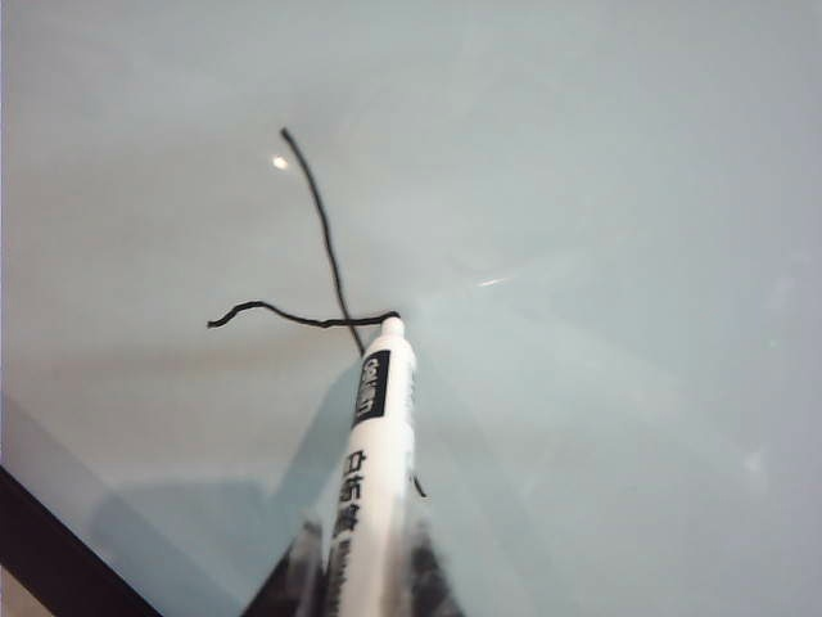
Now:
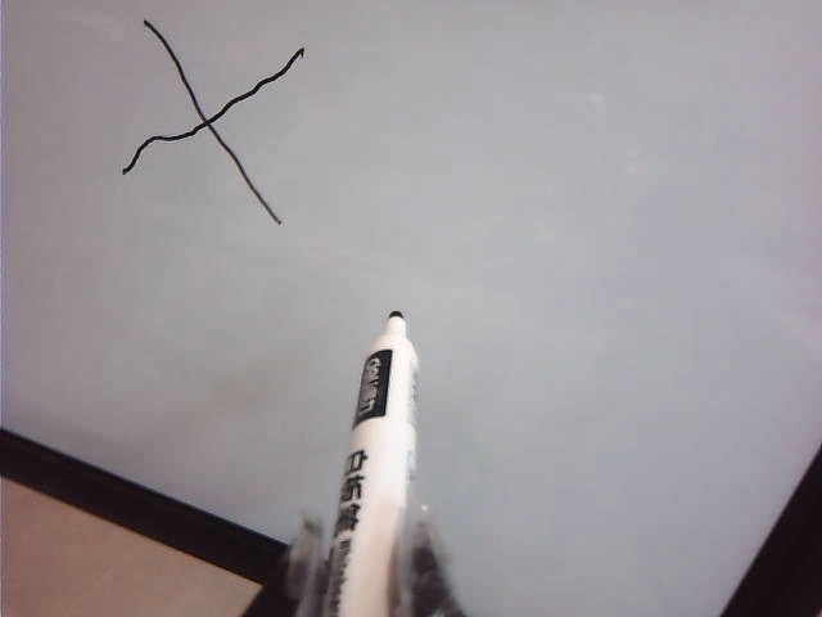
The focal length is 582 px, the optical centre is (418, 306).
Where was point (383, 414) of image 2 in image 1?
moved
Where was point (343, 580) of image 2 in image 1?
on the gripper
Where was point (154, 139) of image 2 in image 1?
[262, 306]
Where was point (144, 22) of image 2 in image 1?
[282, 133]
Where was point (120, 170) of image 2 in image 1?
[205, 321]
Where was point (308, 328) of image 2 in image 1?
out of view
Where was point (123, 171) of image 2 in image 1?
[209, 324]
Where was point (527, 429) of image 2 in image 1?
out of view
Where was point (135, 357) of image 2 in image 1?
[186, 523]
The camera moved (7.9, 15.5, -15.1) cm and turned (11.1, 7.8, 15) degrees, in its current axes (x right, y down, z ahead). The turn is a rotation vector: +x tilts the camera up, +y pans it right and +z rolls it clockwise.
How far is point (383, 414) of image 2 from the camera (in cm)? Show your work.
In image 1: it moved, so can't triangulate
Estimated depth ≈ 12.8 cm
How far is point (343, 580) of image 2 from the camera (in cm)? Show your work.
In image 1: it moves with the camera, so can't triangulate
Estimated depth ≈ 9.2 cm
